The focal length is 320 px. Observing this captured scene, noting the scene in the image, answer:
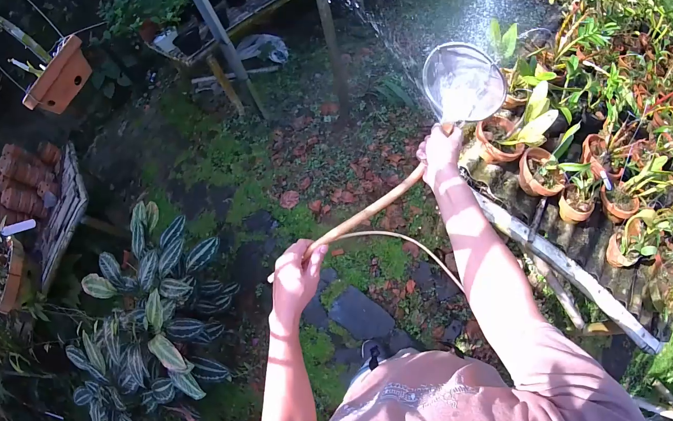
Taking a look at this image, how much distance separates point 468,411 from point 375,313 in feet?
4.038

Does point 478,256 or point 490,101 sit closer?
point 478,256

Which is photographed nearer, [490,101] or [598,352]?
[490,101]

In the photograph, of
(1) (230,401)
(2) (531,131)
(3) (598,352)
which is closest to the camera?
(2) (531,131)

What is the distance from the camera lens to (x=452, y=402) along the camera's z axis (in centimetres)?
25.3

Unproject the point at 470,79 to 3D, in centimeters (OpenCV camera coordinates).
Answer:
(29.5, -30.3, 62.1)

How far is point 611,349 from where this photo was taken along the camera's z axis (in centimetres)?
98.3

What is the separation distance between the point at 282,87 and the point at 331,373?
6.050 ft

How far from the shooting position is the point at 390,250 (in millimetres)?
1545

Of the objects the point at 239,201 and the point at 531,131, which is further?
the point at 239,201

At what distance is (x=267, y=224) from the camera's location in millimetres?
1722

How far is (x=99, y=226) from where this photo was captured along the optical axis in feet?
5.219

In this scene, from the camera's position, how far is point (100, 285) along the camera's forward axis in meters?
1.057

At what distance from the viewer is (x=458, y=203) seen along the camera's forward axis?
0.475 meters

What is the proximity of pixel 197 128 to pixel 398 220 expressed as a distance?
1536 mm

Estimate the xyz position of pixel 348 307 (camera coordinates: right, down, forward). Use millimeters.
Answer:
(53, 462, 1452)

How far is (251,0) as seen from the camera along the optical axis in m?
1.623

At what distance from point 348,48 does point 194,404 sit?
2.499 m

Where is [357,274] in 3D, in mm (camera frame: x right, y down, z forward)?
(100, 310, 1514)

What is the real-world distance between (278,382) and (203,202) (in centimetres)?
160.0

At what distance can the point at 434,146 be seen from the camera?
529 mm

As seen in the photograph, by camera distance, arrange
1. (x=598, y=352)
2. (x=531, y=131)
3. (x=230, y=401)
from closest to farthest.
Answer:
(x=531, y=131) → (x=598, y=352) → (x=230, y=401)

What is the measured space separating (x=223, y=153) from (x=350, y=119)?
828mm
